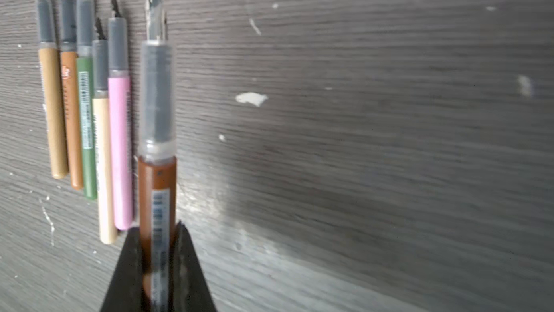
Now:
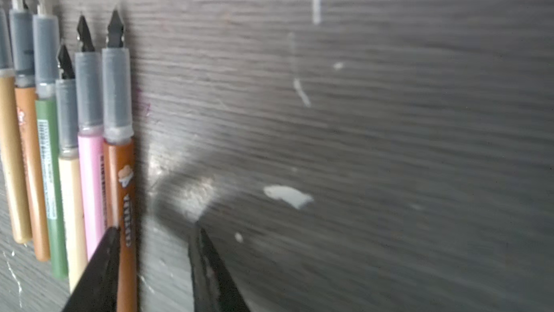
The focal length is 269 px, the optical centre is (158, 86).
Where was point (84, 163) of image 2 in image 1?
[112, 99]
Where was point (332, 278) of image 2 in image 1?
[284, 151]
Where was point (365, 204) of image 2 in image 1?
[299, 93]
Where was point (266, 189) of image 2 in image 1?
[237, 97]
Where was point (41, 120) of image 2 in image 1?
[82, 72]
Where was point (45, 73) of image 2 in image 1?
[84, 38]
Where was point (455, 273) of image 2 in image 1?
[355, 127]
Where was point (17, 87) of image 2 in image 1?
[62, 51]
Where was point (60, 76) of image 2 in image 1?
[96, 38]
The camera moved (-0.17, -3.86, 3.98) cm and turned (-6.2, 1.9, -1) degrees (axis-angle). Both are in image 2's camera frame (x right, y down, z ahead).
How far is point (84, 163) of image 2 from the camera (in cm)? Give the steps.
In image 1: (112, 99)
Lens distortion: small
With the camera's turn undone = (112, 99) rotated by (6.2, -1.9, 1) degrees = (103, 69)
Parallax in y = 69 - 163 = -94 px
Pixels from centre = 69 - 86 = -17 px
Depth = (focal length · move down - pixels from centre · move ahead) / parallax = (269 · (-3.86) - (-17) · 3.98) / (-94) = (-1038.34 - (-67.66)) / (-94) = -970.68 / (-94) = 10.3 cm
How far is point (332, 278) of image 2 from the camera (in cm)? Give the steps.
In image 1: (284, 151)
Lens distortion: small, but non-square pixels can throw off triangulation
Depth ≈ 7.9 cm
